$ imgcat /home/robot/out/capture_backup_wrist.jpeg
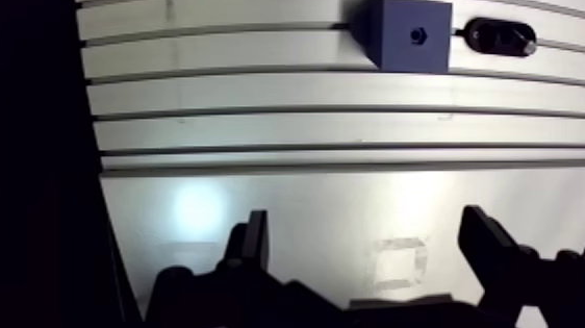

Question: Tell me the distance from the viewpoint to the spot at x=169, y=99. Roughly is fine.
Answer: The spot at x=169, y=99 sits about 47 cm away.

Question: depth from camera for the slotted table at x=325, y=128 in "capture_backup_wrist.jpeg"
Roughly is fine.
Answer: The slotted table at x=325, y=128 in "capture_backup_wrist.jpeg" sits about 49 cm away.

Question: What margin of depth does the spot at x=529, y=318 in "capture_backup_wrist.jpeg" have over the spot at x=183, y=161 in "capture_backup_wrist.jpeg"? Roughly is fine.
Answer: Close to 14 cm.

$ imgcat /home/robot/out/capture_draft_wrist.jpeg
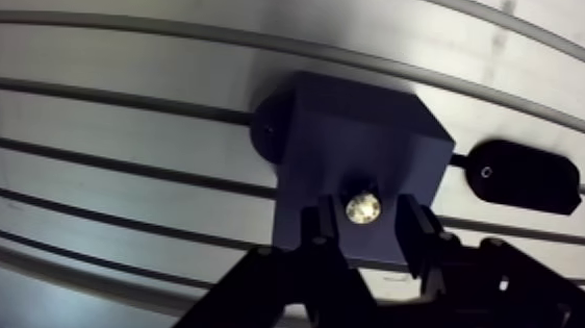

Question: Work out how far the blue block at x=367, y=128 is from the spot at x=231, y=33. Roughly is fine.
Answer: Estimated: 11 cm.

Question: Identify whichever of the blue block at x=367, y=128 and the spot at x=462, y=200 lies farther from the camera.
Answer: The spot at x=462, y=200 is the more distant one.

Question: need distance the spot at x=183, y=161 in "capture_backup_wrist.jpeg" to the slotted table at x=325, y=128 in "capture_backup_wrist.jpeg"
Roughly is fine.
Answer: Somewhere around 19 cm.

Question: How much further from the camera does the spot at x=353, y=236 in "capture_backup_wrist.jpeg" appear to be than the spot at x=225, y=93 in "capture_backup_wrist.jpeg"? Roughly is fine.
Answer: Depth difference is 8 cm.

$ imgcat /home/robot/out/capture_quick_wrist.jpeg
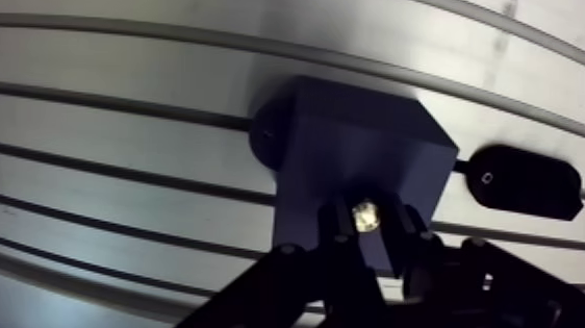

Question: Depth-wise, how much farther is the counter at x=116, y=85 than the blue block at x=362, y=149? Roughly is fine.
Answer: 6 cm.

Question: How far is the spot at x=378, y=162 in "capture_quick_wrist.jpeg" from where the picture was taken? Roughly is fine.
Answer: Roughly 18 cm.

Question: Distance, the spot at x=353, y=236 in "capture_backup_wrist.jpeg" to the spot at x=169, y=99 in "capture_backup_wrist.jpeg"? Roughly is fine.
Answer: I'd say 31 cm.

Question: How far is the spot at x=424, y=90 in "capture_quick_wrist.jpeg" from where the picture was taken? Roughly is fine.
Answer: The spot at x=424, y=90 in "capture_quick_wrist.jpeg" sits about 23 cm away.

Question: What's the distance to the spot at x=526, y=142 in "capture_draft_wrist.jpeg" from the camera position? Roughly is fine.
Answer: Maybe 25 cm.

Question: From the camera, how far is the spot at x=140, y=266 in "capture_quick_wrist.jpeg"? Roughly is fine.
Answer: Its depth is about 30 cm.

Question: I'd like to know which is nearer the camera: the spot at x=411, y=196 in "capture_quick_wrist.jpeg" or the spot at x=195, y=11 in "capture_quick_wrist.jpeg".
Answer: The spot at x=411, y=196 in "capture_quick_wrist.jpeg" sits closer.

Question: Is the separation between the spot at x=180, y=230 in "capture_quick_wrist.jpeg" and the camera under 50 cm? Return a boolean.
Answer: True

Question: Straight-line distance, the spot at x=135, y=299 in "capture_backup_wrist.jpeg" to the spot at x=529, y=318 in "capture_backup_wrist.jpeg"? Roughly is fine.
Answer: Around 74 cm.

